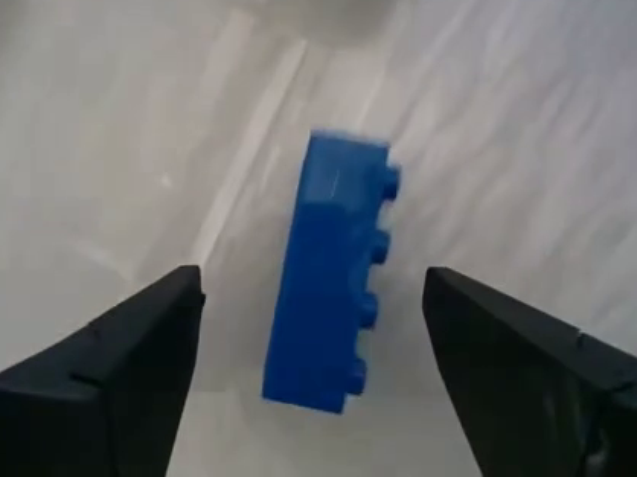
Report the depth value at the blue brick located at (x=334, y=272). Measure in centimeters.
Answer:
I'd estimate 11.5 centimeters.
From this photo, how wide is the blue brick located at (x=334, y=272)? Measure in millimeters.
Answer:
The blue brick located at (x=334, y=272): about 20 millimeters.
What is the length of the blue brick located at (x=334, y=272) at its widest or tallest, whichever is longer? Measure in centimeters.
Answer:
Maybe 6.4 centimeters.
